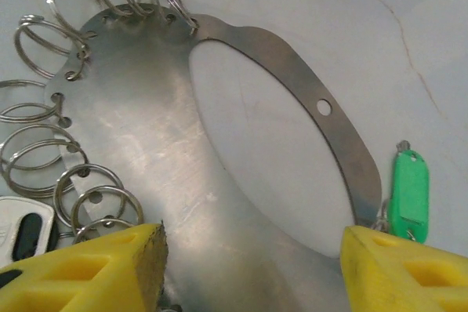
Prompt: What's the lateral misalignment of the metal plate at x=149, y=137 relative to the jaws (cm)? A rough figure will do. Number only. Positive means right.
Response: -4

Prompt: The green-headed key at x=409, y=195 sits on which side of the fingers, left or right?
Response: right

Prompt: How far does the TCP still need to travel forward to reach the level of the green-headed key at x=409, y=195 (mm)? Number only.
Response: 55

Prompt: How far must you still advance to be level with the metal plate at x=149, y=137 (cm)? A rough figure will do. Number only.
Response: 4

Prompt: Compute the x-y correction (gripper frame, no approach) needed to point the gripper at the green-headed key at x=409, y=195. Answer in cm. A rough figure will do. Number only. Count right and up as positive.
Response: 8, -3

